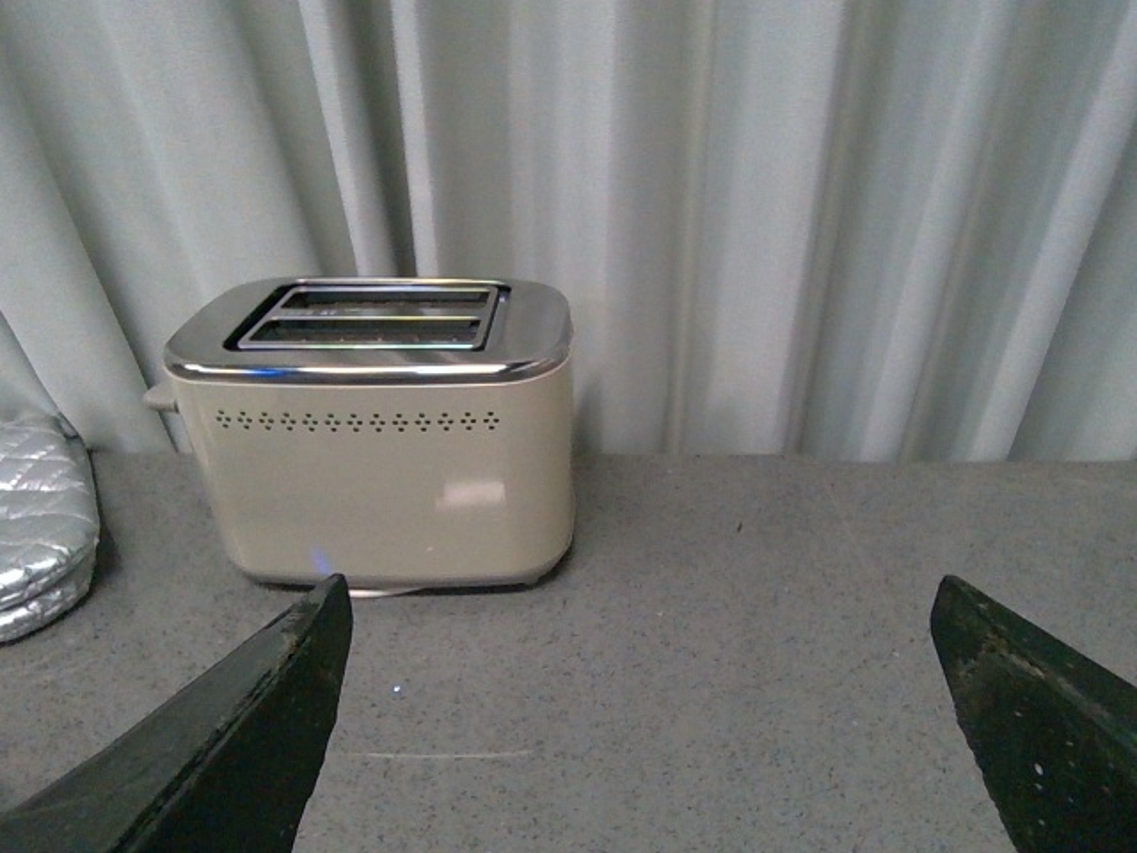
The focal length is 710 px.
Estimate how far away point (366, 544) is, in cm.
46.6
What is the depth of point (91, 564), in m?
0.503
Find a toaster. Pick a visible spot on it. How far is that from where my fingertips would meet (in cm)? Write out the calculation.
Where the fingertips would meet: at (625, 594), depth ~ 10.0 cm
Toaster: at (381, 422), depth ~ 41.5 cm
Ahead = object depth - fingertip depth = 41.5 - 10.0 = 31.5 cm
Right of the fingertips ~ -11.8 cm
Down from the fingertips ~ -3.0 cm
Straight-line distance = sqrt(ahead**2 + right**2 + down**2) = sqrt(31.5**2 + (-11.8)**2 + (-3.0)**2) = 33.8 cm
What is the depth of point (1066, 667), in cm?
7.8
